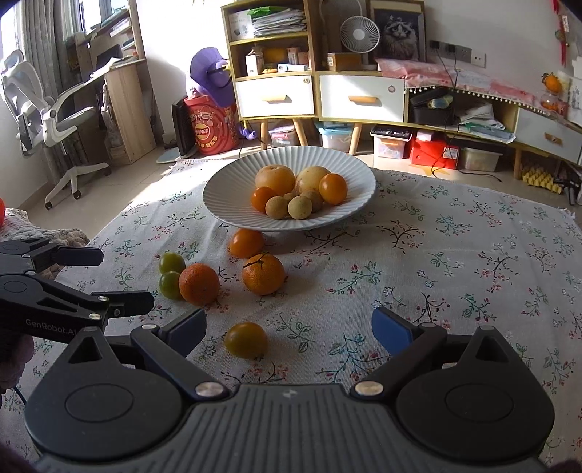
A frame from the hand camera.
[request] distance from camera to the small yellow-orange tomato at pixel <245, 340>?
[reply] approx. 18 cm
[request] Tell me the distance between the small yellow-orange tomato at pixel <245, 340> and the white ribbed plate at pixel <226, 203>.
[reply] approx. 18 cm
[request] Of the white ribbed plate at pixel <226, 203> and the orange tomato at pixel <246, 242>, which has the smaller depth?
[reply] the orange tomato
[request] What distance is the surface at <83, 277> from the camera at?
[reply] approx. 27 cm
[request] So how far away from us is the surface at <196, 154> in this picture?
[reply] approx. 141 cm
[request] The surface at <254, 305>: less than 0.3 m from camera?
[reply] yes
